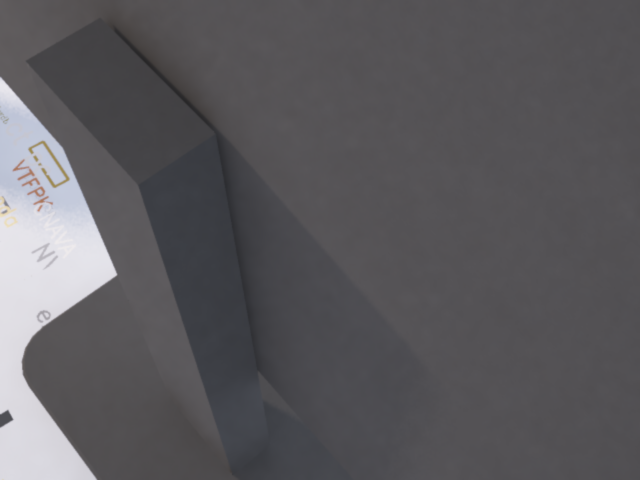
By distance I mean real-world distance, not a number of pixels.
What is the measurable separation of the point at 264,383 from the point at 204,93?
282mm

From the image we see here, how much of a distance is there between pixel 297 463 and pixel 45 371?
0.148 m

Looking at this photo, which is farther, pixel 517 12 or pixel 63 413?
pixel 63 413

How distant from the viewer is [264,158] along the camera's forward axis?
0.738 feet

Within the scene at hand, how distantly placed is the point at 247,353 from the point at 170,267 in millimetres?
99

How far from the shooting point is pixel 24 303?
1.725 ft

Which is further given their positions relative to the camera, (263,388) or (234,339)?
(263,388)

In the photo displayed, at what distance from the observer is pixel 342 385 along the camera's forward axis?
294 mm

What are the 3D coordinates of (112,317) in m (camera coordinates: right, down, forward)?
(-0.117, 0.044, 0.510)

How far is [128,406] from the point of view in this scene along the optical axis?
483mm

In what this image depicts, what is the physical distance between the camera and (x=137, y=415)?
1.578 feet

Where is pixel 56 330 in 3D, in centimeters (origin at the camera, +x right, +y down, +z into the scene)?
(-14.8, 5.1, 50.6)

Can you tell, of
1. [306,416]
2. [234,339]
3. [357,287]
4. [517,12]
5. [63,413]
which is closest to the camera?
[517,12]

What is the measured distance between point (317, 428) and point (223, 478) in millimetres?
121

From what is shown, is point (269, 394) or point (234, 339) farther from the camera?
point (269, 394)

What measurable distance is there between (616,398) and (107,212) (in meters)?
0.186

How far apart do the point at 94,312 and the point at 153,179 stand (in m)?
0.296

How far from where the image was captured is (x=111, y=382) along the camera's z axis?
490mm

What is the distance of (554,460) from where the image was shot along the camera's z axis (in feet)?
0.631

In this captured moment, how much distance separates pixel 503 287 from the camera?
164 mm

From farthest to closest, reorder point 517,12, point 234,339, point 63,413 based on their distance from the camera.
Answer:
1. point 63,413
2. point 234,339
3. point 517,12

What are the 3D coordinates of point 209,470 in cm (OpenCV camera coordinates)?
(-5.7, 11.9, 46.6)

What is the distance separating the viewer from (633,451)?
6.37 inches
